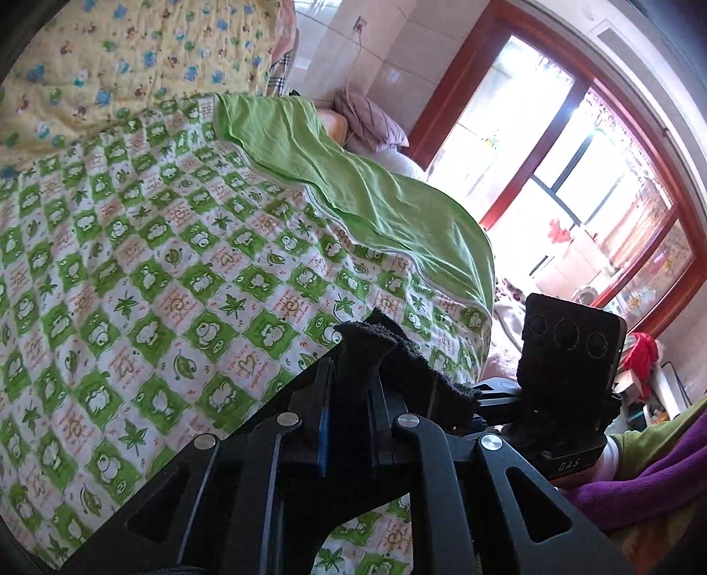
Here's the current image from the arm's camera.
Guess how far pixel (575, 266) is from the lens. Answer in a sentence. From the lens, pixel (575, 266) is about 251.1 centimeters away.
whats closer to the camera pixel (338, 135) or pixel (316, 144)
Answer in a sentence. Between pixel (338, 135) and pixel (316, 144), the lens is nearest to pixel (316, 144).
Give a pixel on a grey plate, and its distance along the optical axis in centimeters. This image doesn't seem to have a grey plate in it.
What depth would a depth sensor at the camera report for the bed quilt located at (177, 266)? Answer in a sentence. From where the picture was taken, the bed quilt located at (177, 266) is about 25.8 centimeters away.
